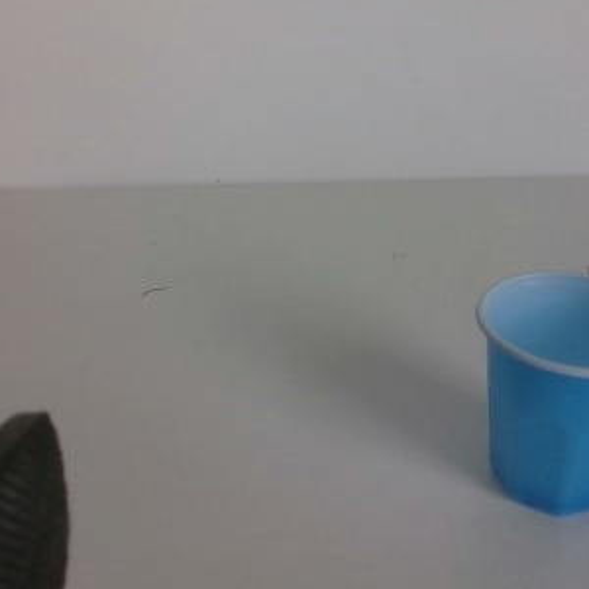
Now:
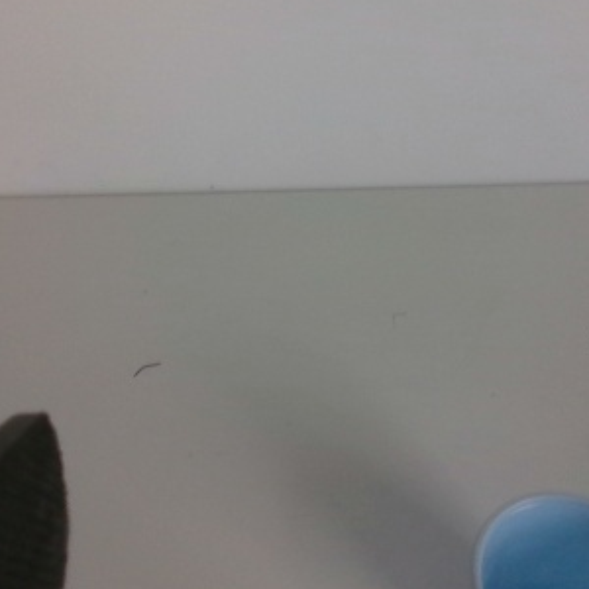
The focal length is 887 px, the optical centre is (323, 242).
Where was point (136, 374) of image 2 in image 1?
[143, 293]
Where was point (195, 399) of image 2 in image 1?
[200, 308]
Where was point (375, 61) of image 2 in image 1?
[369, 46]
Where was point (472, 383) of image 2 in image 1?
[471, 296]
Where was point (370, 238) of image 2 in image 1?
[367, 212]
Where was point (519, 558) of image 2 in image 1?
[524, 334]
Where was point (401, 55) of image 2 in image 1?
[391, 40]
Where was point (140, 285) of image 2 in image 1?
[148, 241]
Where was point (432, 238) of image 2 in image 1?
[426, 211]
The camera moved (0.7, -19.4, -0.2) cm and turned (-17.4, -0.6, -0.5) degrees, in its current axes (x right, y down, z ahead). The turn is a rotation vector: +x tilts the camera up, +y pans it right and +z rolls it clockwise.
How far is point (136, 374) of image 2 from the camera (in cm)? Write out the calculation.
Match in image 1: (143, 293)
Lens distortion: small
With the camera's turn undone = (143, 293) rotated by (17.4, 0.6, 0.5) degrees = (148, 18)
Disparity in y = 18 - 374 = -356 px
Pixels from centre = 18 - 242 = -224 px
Depth = (focal length * move down - pixels from centre * move ahead) / disparity = (887 * (-19.4) - (-224) * (-0.2)) / (-356) = (-17207.8 - 44.8) / (-356) = -17252.6 / (-356) = 48.5 cm
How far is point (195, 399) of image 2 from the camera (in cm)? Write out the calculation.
Match in image 1: (200, 308)
Lens distortion: small
With the camera's turn undone = (200, 308) rotated by (17.4, 0.6, 0.5) degrees = (207, 34)
Disparity in y = 34 - 399 = -365 px
Pixels from centre = 34 - 242 = -208 px
Depth = (focal length * move down - pixels from centre * move ahead) / disparity = (887 * (-19.4) - (-208) * (-0.2)) / (-365) = (-17207.8 - 41.6) / (-365) = -17249.4 / (-365) = 47.3 cm
